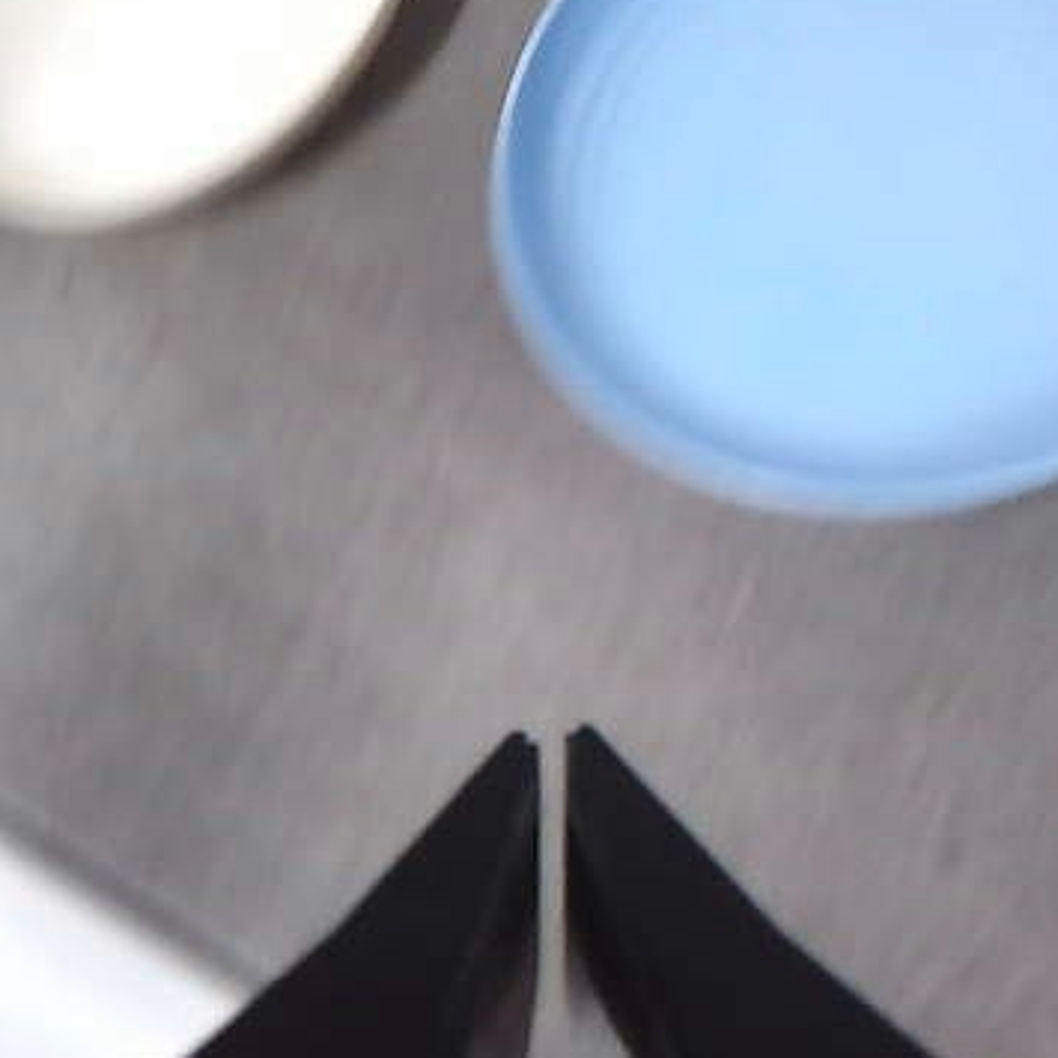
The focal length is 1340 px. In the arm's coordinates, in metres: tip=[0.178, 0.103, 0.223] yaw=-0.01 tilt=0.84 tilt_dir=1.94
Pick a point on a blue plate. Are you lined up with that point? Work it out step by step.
Blue plate: at (928, 129)
Where the gripper would land if lowered vertically: (890, 913)
Error right in the picture ≈ 0.028 m
Error up in the picture ≈ 0.190 m
Picture right, in the arm's axes = (cos(yaw), sin(yaw)) = (cos(-0.01), sin(-0.01)) = (1.000, -0.010)
Picture up, in the arm's axes = (-sin(yaw), cos(yaw)) = (0.010, 1.000)
Move = error right · picture right + error up · picture up = 0.028 · (1.000, -0.010) + 0.190 · (0.010, 1.000) = (0.030, 0.190) m
Goal = tip + move = (0.178, 0.103) + (0.030, 0.190) = (0.208, 0.293) m
Length of the move = √(0.030² + 0.190²) = 0.192 m
Lined up (within 0.02 m)? 0.192 ≥ 0.02, so no
